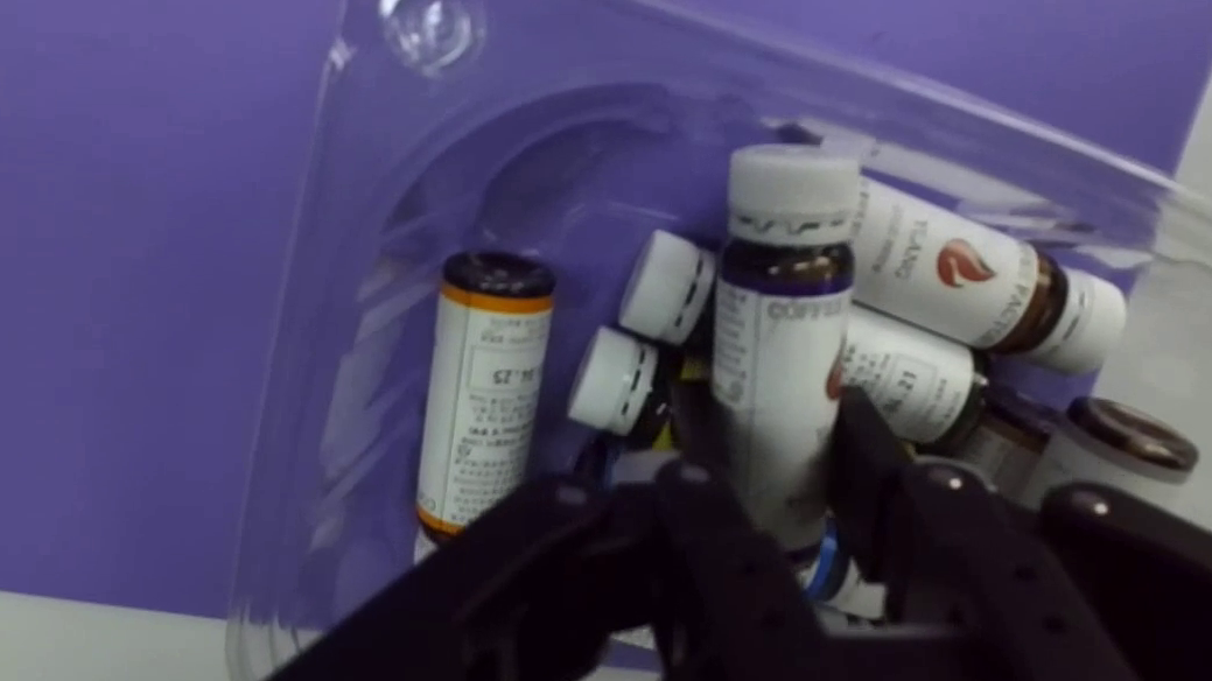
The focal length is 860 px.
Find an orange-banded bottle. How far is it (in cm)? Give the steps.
Location: (487, 398)
Edge pixels: (428, 393), (536, 406)
Span in pixels = sqrt((536 - 428)**2 + (406 - 393)**2) = 109 px
Physical span ~ 2.3 cm
Distance from the camera = focal length * physical span / span in pixels = 860 * 2.3 / 109 = 18.1 cm
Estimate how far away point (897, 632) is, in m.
0.098
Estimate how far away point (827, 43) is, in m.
0.179
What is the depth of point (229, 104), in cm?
18.1
